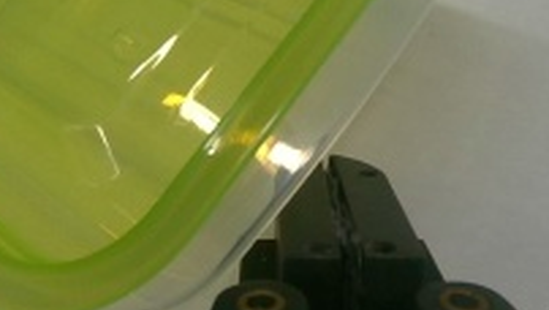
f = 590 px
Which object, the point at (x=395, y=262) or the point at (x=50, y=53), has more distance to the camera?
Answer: The point at (x=50, y=53).
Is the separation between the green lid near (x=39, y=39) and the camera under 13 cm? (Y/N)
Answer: N.
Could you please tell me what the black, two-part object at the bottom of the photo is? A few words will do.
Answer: Robot gripper jaws
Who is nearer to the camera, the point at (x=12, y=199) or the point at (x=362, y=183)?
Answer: The point at (x=362, y=183).
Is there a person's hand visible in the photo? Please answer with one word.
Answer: No
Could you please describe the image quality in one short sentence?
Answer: The image is somewhat blurry and low in resolution.
